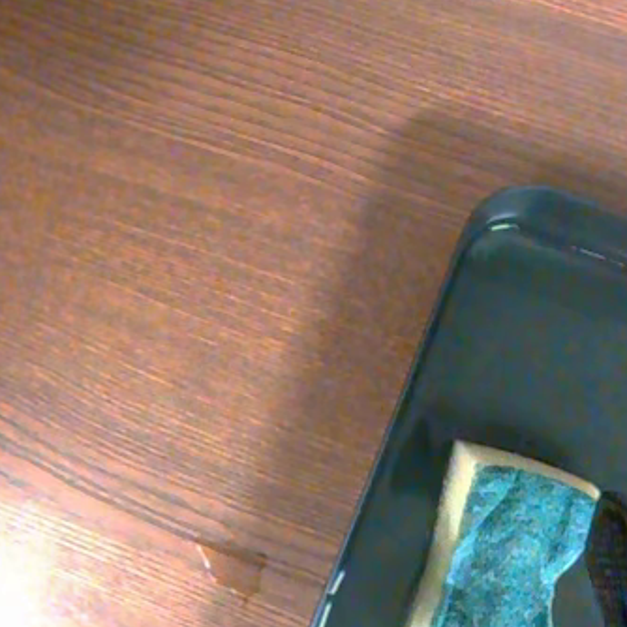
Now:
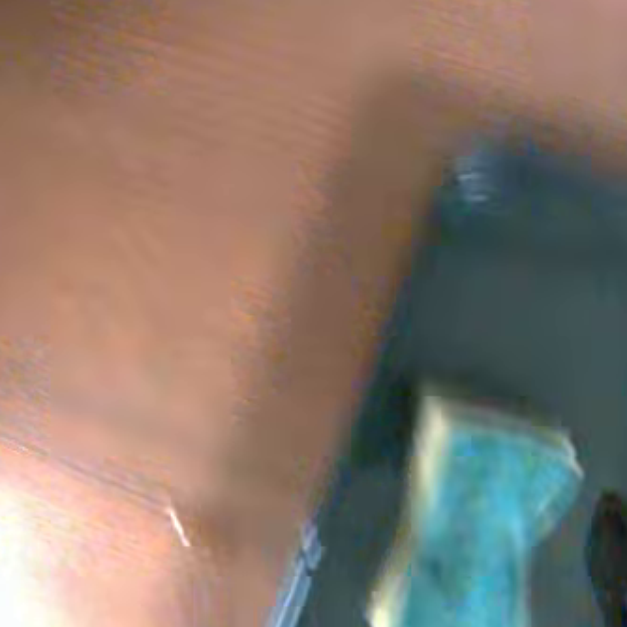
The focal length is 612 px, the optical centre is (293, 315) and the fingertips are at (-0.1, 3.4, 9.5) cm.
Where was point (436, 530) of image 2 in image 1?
[464, 581]
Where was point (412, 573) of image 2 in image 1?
[440, 625]
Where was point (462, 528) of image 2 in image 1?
[491, 579]
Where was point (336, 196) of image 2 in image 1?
[366, 237]
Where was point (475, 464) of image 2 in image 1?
[505, 513]
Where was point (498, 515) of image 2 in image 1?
[528, 566]
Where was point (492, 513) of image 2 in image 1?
[522, 564]
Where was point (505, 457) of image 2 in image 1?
[536, 506]
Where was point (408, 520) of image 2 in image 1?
[436, 571]
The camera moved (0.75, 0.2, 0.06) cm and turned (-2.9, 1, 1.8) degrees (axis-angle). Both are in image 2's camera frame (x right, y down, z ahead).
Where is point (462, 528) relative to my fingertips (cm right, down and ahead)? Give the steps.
Match in image 1: (491, 579)
Lens distortion: small
With the camera's turn undone = (491, 579) rotated by (2.9, -1, -1.8) degrees = (483, 536)
Disparity in x = 483 − 462 = 21 px
Pixels from centre = 483 − 293 = 190 px
Depth = (focal length × move right − pixels from centre × move ahead) ÷ disparity = (612 × 0.75 − 190 × 0.06) ÷ 21 = (459 − 11.4) ÷ 21 = 447.6 ÷ 21 = 21.3 cm
Right of the camera = (x − centre x) × depth ÷ focal length = (462 − 293) × 21.3 ÷ 612 = 5.9 cm
Down from the camera = (y − centre y) × depth ÷ focal length = (528 − 315) × 21.3 ÷ 612 = 7.4 cm
Offset = (right, down, depth) − fingertips = (5.9, 7.4, 21.3) − (-0.1, 3.4, 9.5) = (6.0, 4.0, 11.8) cm
Is that point where the fingertips would close? no
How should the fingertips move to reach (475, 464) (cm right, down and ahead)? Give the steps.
Match in image 1: (505, 513)
Lens distortion: small
With the camera's turn undone = (505, 513) rotated by (2.9, -1, -1.8) degrees = (496, 472)
Disparity in x = 496 − 475 = 21 px
Pixels from centre = 496 − 293 = 203 px
Depth = (focal length × move right − pixels from centre × move ahead) ÷ disparity = (612 × 0.75 − 203 × 0.06) ÷ 21 = (459 − 12.18) ÷ 21 = 446.82 ÷ 21 = 21.3 cm
Right of the camera = (x − centre x) × depth ÷ focal length = (475 − 293) × 21.3 ÷ 612 = 6.3 cm
Down from the camera = (y − centre y) × depth ÷ focal length = (464 − 315) × 21.3 ÷ 612 = 5.2 cm
Offset = (right, down, depth) − fingertips = (6.3, 5.2, 21.3) − (-0.1, 3.4, 9.5) = (6.4, 1.8, 11.8) cm
Is that point where the fingertips would close? no
